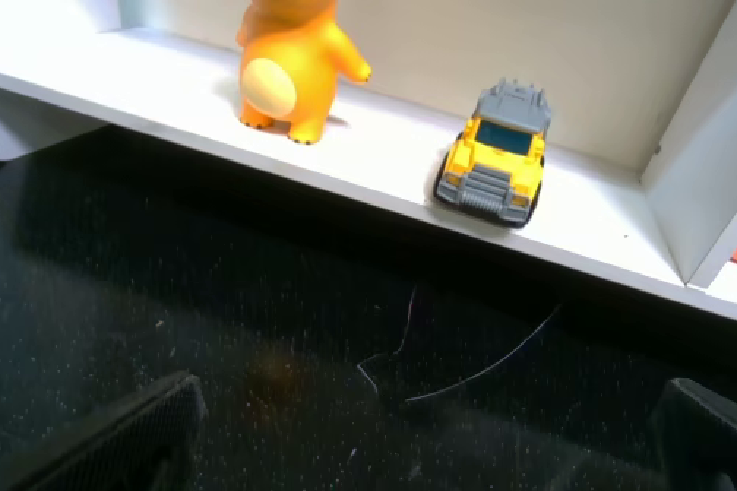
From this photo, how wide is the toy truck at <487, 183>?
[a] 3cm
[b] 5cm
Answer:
b
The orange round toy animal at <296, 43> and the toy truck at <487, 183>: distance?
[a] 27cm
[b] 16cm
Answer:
b
